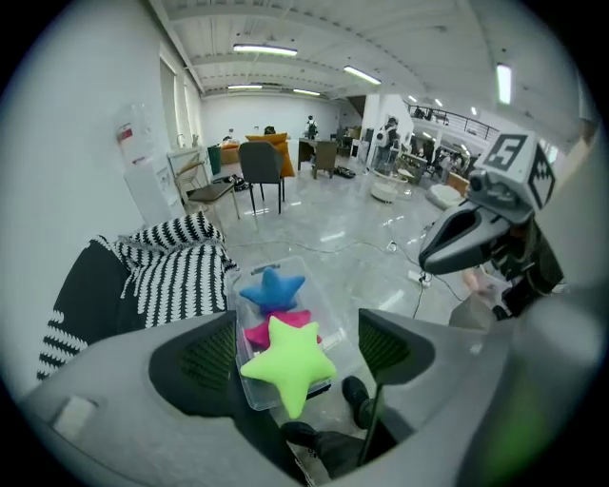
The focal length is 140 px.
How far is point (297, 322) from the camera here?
2.112 feet

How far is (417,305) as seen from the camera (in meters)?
0.889

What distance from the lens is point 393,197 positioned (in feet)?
6.904

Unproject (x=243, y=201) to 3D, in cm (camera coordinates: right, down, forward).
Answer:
(-81.8, -56.5, 187.3)

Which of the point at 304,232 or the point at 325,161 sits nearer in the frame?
the point at 304,232

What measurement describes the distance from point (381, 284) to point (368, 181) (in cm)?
279.7

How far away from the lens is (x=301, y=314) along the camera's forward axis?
72.0 centimetres

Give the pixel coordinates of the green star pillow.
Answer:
(287, 364)

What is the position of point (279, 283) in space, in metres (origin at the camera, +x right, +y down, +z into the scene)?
(-0.116, 0.218, 0.714)

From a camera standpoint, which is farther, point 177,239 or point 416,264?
point 416,264

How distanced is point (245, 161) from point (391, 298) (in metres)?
1.707

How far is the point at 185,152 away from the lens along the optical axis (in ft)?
4.522

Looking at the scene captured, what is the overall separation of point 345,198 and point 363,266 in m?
1.343

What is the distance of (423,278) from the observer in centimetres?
105.6

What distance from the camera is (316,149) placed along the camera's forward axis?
2374 mm

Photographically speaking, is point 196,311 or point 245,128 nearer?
point 196,311

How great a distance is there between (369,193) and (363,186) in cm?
30.0

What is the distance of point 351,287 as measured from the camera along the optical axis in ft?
3.317
